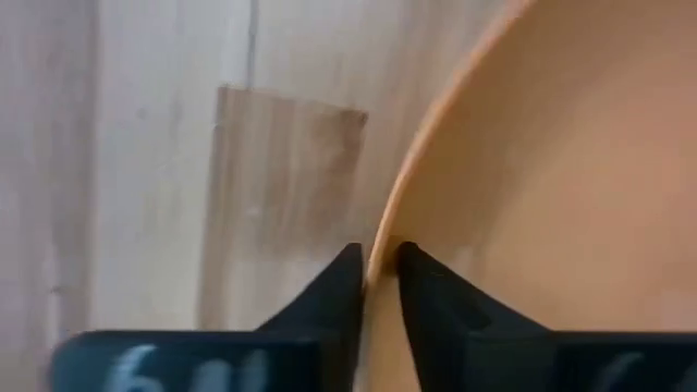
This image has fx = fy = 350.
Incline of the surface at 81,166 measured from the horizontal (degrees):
0
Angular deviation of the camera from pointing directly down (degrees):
17
